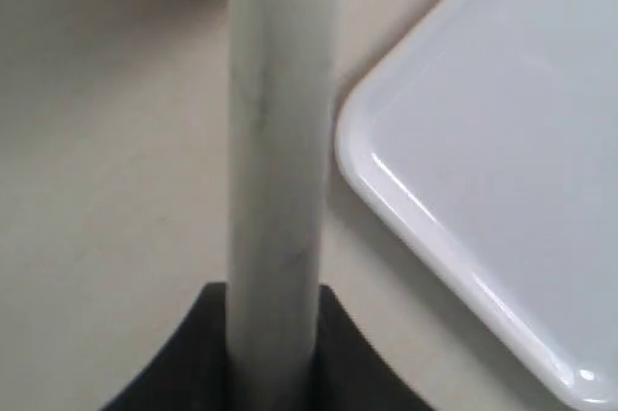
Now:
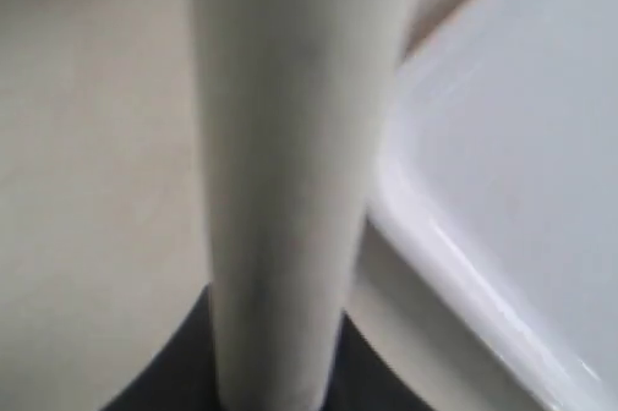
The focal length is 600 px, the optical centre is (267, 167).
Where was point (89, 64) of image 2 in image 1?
[175, 90]
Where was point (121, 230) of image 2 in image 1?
[193, 192]
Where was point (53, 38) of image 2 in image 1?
[154, 76]
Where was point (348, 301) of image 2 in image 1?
[340, 242]
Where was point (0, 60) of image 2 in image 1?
[125, 90]
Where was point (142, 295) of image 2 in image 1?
[206, 234]
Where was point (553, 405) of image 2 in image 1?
[496, 324]
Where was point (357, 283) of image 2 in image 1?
[346, 230]
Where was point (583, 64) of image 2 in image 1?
[489, 82]
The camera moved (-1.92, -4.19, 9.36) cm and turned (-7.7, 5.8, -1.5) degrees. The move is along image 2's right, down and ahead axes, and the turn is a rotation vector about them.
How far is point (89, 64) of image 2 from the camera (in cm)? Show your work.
In image 1: (175, 90)
Lens distortion: small
Without the rotation = (175, 90) rotated by (7.7, -5.8, 1.5) degrees = (111, 0)
Shift in y = 0 - 64 = -64 px
Pixels from centre = 0 - 167 = -167 px
Depth = (focal length × move down - pixels from centre × move ahead) / shift = (600 × (-4.19) - (-167) × 9.36) / (-64) = (-2514 - (-1563.12)) / (-64) = -950.88 / (-64) = 14.9 cm
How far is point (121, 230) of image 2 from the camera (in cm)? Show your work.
In image 1: (193, 192)
Lens distortion: small
Without the rotation = (193, 192) rotated by (7.7, -5.8, 1.5) degrees = (130, 108)
Shift in y = 108 - 230 = -122 px
Pixels from centre = 108 - 167 = -59 px
Depth = (focal length × move down - pixels from centre × move ahead) / shift = (600 × (-4.19) - (-59) × 9.36) / (-122) = (-2514 - (-552.24)) / (-122) = -1961.76 / (-122) = 16.1 cm
